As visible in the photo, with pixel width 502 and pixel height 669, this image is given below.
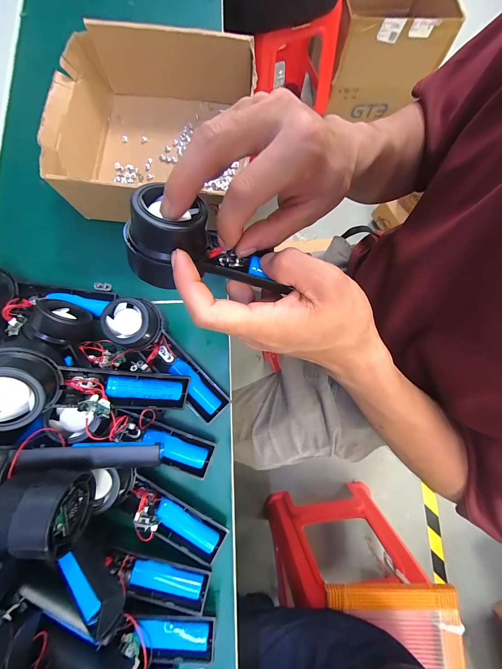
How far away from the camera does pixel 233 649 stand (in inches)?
10.16

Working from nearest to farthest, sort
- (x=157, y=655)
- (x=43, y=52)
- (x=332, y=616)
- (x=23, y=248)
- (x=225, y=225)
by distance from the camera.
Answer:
1. (x=225, y=225)
2. (x=157, y=655)
3. (x=23, y=248)
4. (x=43, y=52)
5. (x=332, y=616)

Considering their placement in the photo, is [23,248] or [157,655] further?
[23,248]

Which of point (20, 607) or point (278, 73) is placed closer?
point (20, 607)

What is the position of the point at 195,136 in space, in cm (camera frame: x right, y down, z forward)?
(-3.0, -10.6, 14.0)

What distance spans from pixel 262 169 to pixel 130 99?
35.2cm

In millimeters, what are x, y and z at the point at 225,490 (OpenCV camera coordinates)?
(-28, 173, 291)

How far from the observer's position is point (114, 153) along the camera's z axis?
13.44 inches

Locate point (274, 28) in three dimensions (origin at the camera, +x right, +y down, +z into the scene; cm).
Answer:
(6.3, -81.5, 69.4)

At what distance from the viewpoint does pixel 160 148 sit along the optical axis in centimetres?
34.8

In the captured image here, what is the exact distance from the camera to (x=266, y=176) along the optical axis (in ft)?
0.480

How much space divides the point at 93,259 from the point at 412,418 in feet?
1.260

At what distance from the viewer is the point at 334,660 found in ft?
1.293

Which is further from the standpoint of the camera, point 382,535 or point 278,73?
point 278,73

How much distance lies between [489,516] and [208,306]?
0.957ft

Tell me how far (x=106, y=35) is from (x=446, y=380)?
521 mm

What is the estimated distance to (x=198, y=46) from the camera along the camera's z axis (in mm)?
303

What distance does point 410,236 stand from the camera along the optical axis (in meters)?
0.282

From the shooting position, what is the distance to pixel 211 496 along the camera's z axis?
284 millimetres

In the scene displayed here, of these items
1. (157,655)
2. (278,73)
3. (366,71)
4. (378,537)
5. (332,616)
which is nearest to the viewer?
(157,655)

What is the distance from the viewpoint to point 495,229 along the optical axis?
18.4 cm

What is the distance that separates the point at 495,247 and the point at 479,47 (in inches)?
8.26

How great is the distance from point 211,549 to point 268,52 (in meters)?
1.216
